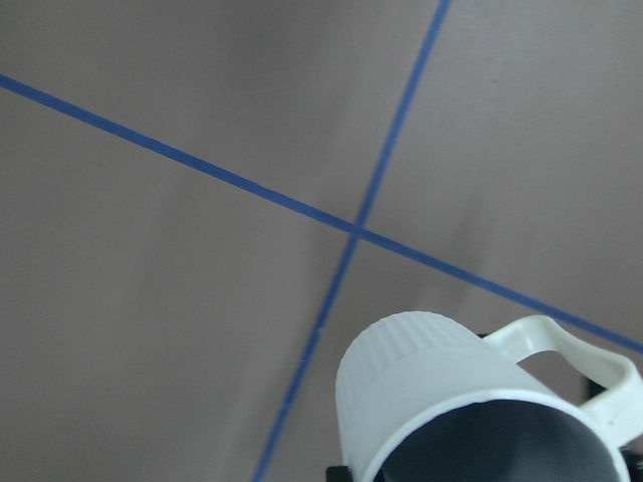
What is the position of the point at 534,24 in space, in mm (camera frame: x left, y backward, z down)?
(-205, -449, -212)

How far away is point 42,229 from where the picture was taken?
41.2 centimetres

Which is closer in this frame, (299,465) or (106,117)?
(106,117)

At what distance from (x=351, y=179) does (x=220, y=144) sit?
0.407 ft

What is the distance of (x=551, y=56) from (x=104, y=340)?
1.642ft

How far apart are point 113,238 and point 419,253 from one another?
0.932 feet

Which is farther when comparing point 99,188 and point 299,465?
point 299,465

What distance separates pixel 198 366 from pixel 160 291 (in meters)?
0.078

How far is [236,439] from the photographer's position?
1.460 feet

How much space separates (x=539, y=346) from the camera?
0.220m

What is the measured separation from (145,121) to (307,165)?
0.491ft

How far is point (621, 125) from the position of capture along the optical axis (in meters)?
0.467

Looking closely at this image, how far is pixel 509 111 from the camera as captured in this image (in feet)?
1.486

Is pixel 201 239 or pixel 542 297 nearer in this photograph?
pixel 201 239

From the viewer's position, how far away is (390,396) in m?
0.151

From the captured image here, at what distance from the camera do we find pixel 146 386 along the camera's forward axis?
43.2 cm

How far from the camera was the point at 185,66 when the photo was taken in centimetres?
41.6

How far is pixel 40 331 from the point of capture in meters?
0.418

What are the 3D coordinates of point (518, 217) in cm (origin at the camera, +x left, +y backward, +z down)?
(-19.4, -46.2, -2.6)

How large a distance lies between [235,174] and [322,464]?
29.2 centimetres

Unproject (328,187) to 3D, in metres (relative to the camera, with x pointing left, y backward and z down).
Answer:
(-0.006, -0.438, -0.053)
